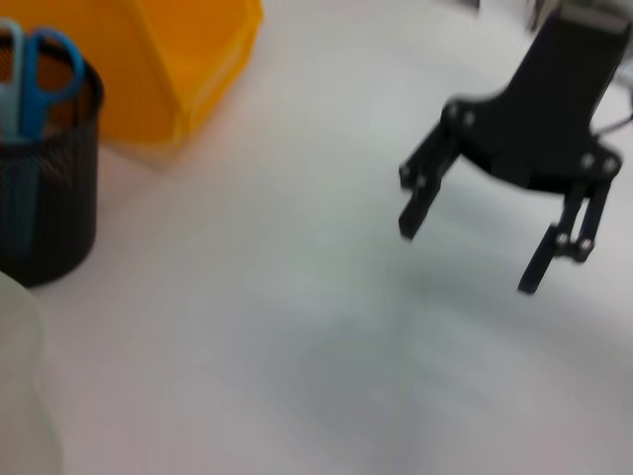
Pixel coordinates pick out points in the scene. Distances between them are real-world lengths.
**What is the Euclidean distance between the point at (172, 72) and the point at (546, 63)?**
19.6 centimeters

**What is the Euclidean distance between the point at (376, 56) and the point at (410, 395)?**
33.0 centimeters

**What is the Euclidean distance between the point at (627, 189) and the point at (142, 51)?**
41.6 centimeters

**Is the point at (410, 395) more than 14 centimeters from where the picture was taken?**
yep

**Which of these is closer to the viewer: the point at (546, 63) or the point at (627, 189)?**
the point at (546, 63)

